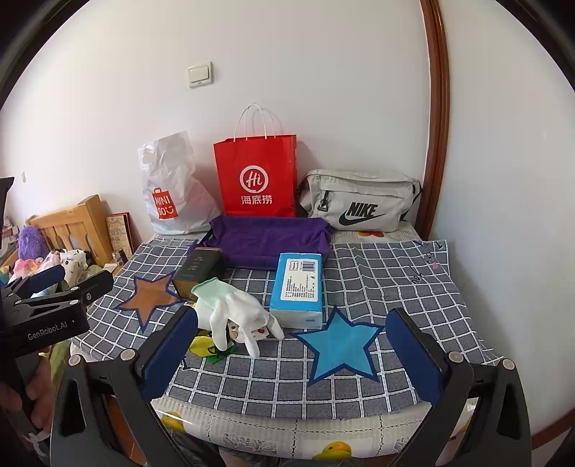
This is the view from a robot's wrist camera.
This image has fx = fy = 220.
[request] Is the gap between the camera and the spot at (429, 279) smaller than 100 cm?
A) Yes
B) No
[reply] A) Yes
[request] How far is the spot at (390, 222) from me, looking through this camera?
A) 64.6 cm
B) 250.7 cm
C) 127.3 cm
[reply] A) 64.6 cm
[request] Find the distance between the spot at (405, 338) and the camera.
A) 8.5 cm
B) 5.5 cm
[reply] A) 8.5 cm
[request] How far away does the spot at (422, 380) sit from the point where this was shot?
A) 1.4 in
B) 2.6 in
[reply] B) 2.6 in
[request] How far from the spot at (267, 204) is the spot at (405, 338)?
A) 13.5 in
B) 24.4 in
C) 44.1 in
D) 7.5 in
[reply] B) 24.4 in
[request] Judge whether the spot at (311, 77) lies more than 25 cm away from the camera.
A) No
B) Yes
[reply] B) Yes
